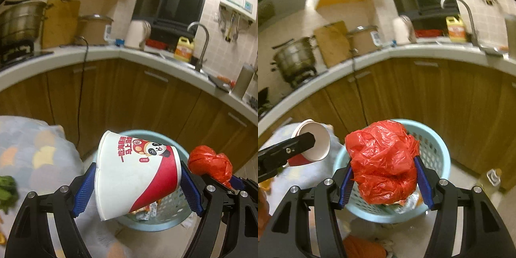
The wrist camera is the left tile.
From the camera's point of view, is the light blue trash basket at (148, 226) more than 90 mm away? yes
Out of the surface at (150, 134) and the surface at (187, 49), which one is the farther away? the surface at (187, 49)
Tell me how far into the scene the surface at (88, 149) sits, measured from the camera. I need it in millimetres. about 920 mm
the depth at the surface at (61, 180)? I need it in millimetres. about 168 mm
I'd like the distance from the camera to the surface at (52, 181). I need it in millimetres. about 161 mm
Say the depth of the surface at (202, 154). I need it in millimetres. about 142 mm
